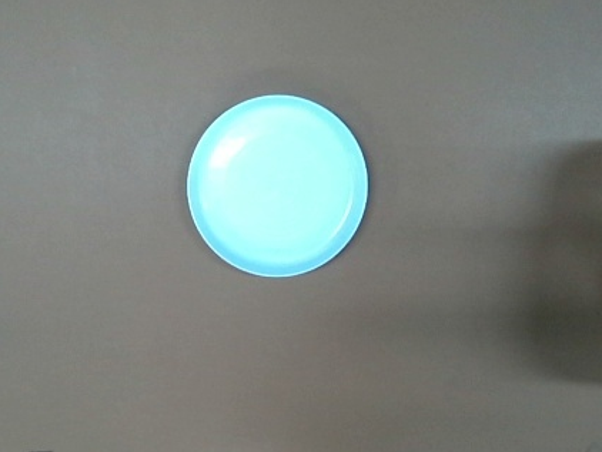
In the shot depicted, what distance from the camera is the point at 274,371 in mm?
608

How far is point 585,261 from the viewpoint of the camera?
1.964 feet

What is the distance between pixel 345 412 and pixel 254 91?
36.3 cm

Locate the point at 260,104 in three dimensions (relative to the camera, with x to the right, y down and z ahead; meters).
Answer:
(-0.042, -0.121, 0.566)

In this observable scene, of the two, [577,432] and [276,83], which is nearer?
[276,83]

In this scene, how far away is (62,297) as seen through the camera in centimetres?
59.8

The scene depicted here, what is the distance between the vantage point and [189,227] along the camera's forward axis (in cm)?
59.2

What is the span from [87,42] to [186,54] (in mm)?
104

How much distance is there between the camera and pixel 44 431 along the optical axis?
2.011 feet

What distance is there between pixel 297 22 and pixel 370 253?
0.25m

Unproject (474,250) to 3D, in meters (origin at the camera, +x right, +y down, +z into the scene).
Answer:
(0.181, 0.027, 0.597)

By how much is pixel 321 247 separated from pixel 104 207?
0.24 meters

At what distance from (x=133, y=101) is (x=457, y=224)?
0.36 m

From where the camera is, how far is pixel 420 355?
0.61 meters

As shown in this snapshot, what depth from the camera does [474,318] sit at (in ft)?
1.98

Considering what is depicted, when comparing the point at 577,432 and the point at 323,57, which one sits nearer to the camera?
the point at 323,57

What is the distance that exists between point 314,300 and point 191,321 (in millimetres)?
138

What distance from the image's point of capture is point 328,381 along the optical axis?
0.61 metres

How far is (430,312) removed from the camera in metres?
0.60

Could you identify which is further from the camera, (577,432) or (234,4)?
(577,432)

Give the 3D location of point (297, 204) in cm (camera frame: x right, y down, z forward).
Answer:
(-0.5, -2.1, 58.3)
